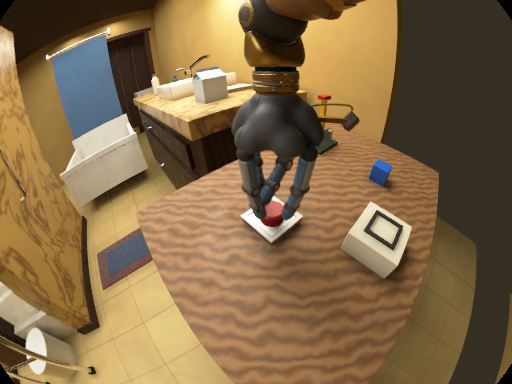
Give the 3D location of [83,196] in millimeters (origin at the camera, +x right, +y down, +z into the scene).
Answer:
(-1846, 48, 1380)

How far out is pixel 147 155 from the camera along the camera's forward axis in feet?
8.198

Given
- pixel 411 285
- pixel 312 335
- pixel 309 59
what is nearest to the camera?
pixel 312 335

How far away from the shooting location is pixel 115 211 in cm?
158.1

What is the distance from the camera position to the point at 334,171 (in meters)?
0.516

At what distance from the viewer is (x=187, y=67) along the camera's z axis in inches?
72.77

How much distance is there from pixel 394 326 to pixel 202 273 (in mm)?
352

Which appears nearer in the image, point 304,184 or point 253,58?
point 253,58

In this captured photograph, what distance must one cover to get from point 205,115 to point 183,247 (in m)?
0.481

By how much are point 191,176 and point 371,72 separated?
105.6cm

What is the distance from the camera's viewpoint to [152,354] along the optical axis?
0.655 meters

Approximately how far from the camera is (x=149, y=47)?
2.190 m

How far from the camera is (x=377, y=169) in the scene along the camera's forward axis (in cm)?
44.2

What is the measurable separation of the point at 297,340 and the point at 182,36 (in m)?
2.700

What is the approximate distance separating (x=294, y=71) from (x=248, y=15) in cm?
8.6

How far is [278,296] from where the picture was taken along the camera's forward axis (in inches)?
10.44

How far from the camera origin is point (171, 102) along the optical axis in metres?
0.959

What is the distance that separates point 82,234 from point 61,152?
7.171ft

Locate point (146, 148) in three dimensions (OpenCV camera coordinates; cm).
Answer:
(-185.7, -73.8, 271.7)

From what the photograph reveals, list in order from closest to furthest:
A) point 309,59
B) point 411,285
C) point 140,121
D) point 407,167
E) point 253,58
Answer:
point 253,58, point 411,285, point 407,167, point 309,59, point 140,121

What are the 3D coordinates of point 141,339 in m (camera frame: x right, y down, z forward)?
(-0.691, 0.890, 0.715)

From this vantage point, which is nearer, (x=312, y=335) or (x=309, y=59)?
(x=312, y=335)

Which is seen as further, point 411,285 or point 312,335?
point 411,285
